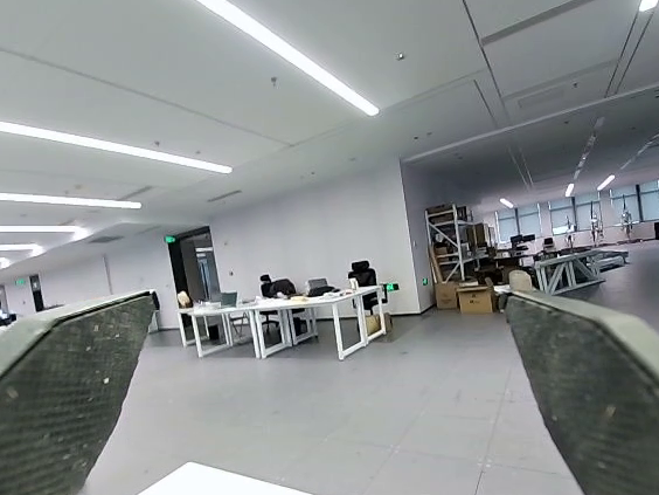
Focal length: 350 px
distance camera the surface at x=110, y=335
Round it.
The depth of the surface at x=110, y=335 is 8 centimeters.
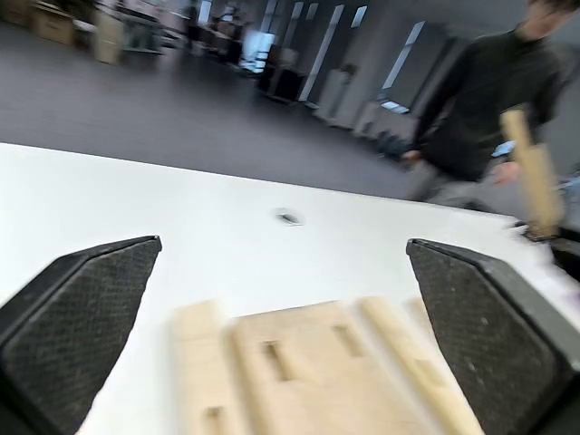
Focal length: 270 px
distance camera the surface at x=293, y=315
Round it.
The depth of the surface at x=293, y=315 is 28 centimeters.
